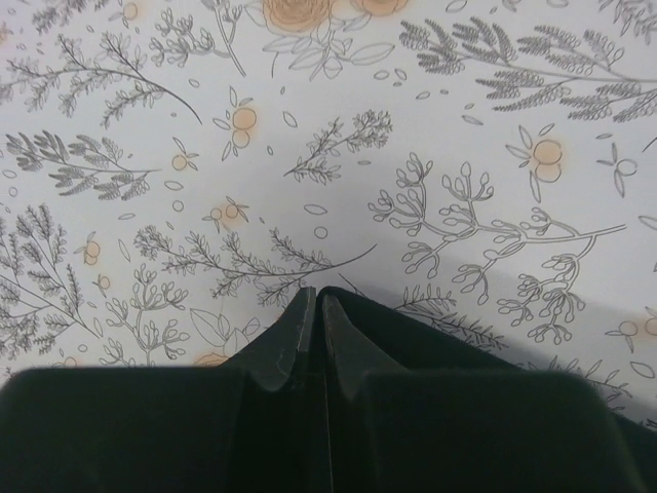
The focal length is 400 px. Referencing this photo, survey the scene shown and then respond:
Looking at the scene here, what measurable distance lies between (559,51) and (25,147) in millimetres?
287

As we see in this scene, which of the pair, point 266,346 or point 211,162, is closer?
point 266,346

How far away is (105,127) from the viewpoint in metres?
0.223

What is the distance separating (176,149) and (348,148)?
0.093 m

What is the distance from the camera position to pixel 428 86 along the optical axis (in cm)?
17.6

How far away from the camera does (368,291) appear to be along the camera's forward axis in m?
0.185

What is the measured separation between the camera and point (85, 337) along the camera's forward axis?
0.229m

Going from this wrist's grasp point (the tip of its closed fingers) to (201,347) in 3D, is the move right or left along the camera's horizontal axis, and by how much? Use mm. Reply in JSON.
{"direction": "left", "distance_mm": 60}

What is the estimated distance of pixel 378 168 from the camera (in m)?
0.183

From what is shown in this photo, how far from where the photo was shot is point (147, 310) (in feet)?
0.714

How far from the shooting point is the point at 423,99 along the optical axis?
0.581 feet

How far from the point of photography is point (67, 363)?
233 millimetres

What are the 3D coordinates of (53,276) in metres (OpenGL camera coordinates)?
(-0.157, -0.016, -0.235)

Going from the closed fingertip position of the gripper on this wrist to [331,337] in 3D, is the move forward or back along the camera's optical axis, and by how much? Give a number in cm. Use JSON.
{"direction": "back", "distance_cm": 5.2}

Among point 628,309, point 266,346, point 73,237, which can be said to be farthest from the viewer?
point 73,237

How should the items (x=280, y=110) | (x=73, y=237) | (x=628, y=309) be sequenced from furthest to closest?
(x=73, y=237) > (x=280, y=110) > (x=628, y=309)

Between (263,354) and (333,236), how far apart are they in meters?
0.108

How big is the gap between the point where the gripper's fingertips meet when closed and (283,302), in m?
0.050

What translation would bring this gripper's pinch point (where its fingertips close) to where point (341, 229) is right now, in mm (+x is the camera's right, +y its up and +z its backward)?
(11, 28, -39)

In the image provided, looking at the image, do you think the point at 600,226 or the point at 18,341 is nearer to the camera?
the point at 600,226

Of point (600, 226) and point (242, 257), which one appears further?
point (242, 257)

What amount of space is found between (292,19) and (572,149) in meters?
0.139

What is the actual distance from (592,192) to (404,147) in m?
0.078

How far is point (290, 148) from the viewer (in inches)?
7.65

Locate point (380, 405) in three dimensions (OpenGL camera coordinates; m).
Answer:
(0.005, -0.012, -0.032)

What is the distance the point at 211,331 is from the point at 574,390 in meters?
0.193

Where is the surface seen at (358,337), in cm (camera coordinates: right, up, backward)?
(0.9, -2.1, -9.7)
